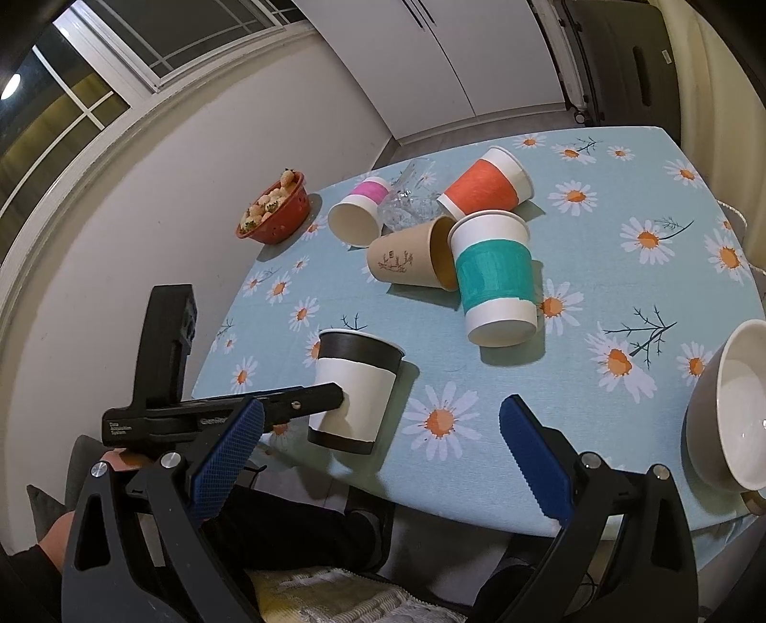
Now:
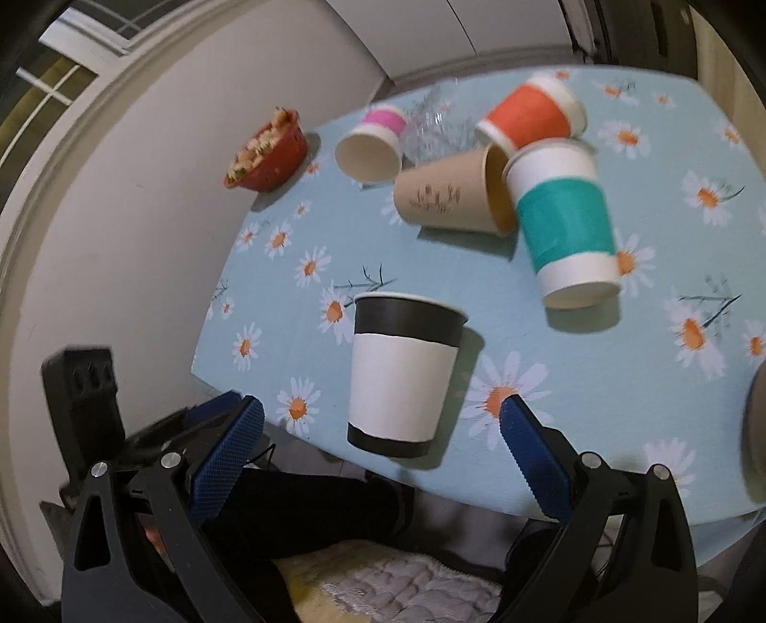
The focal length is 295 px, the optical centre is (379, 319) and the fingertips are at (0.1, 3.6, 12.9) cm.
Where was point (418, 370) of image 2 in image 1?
[361, 387]
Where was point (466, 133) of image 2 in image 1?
[430, 205]
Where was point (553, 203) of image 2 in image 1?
[475, 261]
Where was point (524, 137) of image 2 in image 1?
[473, 207]
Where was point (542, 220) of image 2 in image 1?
[467, 275]
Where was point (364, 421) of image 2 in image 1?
[320, 426]
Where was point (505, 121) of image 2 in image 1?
[459, 194]
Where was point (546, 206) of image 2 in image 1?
[470, 264]
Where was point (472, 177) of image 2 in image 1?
[421, 244]
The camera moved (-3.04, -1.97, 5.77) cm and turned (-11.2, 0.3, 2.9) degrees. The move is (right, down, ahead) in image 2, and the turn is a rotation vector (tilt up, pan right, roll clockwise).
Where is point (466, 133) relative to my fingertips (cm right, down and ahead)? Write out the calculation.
Same point in image 1: (430, 205)
Lens distortion: too large to triangulate
Estimated depth ≈ 21.4 cm
Right of the camera ≈ 7.7 cm
Down from the camera ≈ -16.3 cm
Offset = (right, down, depth) − fingertips = (7.7, -16.3, 21.4) − (0.1, 3.6, 12.9) = (7.6, -19.9, 8.5) cm
If I closed now, would that point be between the fingertips? no
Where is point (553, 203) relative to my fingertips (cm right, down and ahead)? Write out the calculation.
Same point in image 1: (475, 261)
Lens distortion: too large to triangulate
Estimated depth ≈ 13.5 cm
Right of the camera ≈ 9.7 cm
Down from the camera ≈ -6.4 cm
Offset = (right, down, depth) − fingertips = (9.7, -6.4, 13.5) − (0.1, 3.6, 12.9) = (9.6, -10.0, 0.6) cm
If I closed now, would that point be between the fingertips? no
